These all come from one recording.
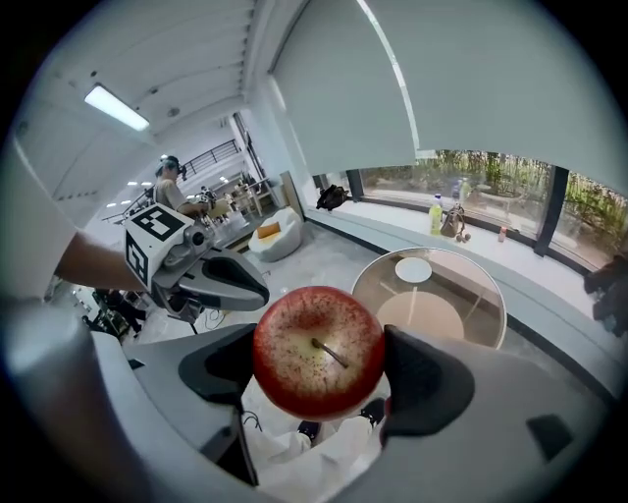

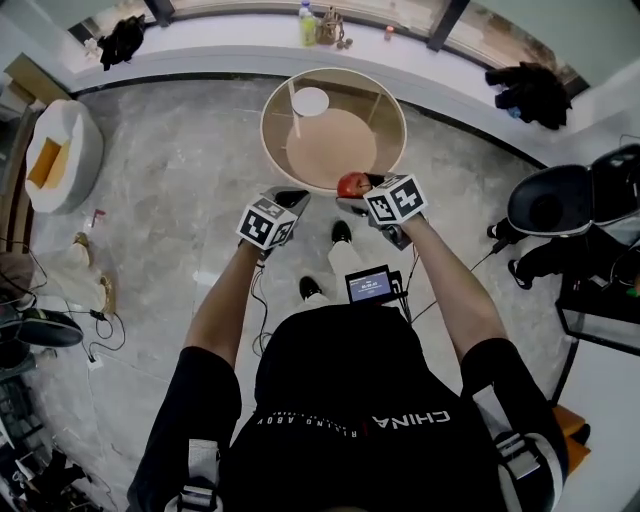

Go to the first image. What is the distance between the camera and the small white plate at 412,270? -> 0.6 m
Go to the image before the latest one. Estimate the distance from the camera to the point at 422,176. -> 1.1 m
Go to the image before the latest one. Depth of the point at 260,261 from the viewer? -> 2.3 m
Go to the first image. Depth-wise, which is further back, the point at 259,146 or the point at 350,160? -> the point at 259,146
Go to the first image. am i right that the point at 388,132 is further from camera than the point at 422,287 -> yes
